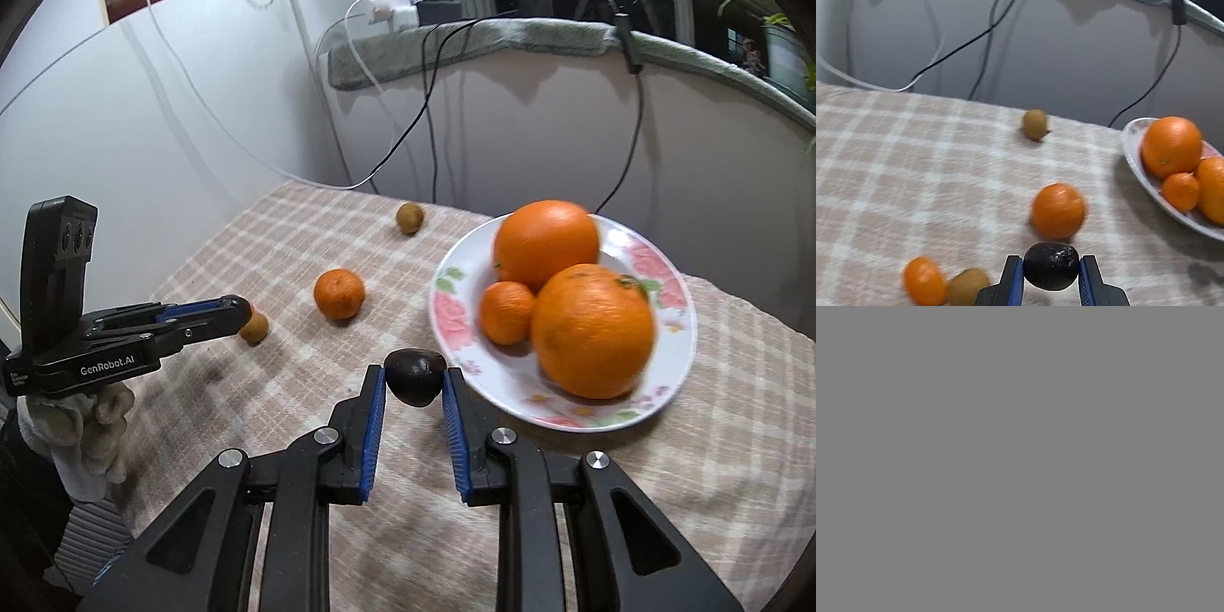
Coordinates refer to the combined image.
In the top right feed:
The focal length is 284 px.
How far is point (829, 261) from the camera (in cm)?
13.3
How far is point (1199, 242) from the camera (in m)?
0.249
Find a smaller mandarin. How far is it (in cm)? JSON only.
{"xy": [925, 282], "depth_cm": 13.7}
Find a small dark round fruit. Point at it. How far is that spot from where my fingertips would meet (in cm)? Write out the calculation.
Where the fingertips would meet: pixel (1051, 265), depth ≈ 13.1 cm
Small dark round fruit: pixel (1051, 266), depth ≈ 11.3 cm
Ahead = object depth - fingertip depth = 11.3 - 13.1 = -1.8 cm
Right of the fingertips ≈ 0.0 cm
Down from the fingertips ≈ -0.4 cm
Distance = √(ahead² + right² + down²) = √((-1.8)² + 0.0² + (-0.4)²) = 1.8 cm
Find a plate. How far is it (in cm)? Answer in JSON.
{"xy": [1131, 148], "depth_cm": 26.7}
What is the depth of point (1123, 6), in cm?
35.0
